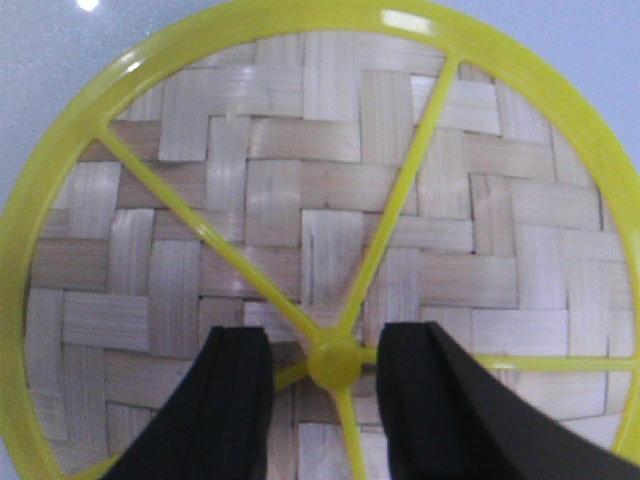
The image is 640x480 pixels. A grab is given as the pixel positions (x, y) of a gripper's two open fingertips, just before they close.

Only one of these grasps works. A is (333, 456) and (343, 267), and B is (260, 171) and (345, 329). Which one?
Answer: A

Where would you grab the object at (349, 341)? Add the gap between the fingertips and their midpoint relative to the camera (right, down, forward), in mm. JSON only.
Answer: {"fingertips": [[268, 357], [400, 359]], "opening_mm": 35, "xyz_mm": [5, 34, 131]}

